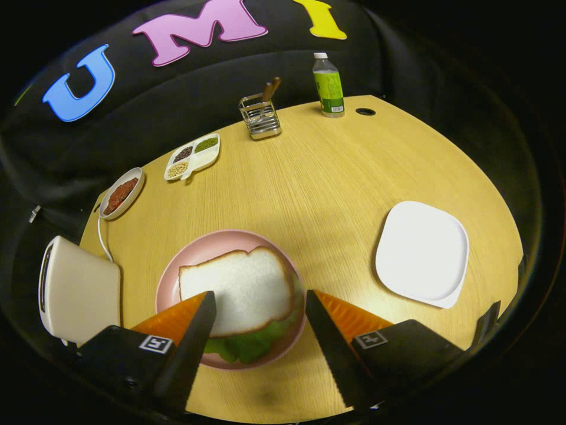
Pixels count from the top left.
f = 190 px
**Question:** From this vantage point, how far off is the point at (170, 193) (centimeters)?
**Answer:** 39.6 centimeters

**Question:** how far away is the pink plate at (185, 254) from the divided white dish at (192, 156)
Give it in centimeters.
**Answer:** 32.1 centimeters

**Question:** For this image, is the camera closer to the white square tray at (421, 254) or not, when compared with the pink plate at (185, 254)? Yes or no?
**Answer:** yes

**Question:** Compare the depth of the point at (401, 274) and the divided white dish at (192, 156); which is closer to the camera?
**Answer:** the point at (401, 274)

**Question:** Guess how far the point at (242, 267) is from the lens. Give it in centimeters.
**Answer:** 20.6 centimeters

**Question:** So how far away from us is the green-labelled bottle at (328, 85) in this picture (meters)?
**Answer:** 0.354 meters

